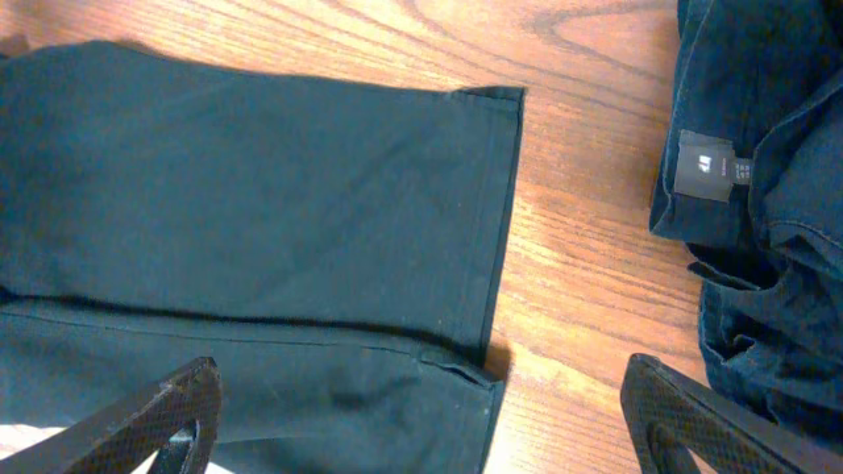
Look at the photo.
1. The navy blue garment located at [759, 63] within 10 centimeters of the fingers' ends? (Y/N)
N
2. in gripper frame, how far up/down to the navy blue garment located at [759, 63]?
6.0 centimeters up
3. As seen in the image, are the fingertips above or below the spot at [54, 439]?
above
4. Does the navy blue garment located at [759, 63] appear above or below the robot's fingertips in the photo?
above
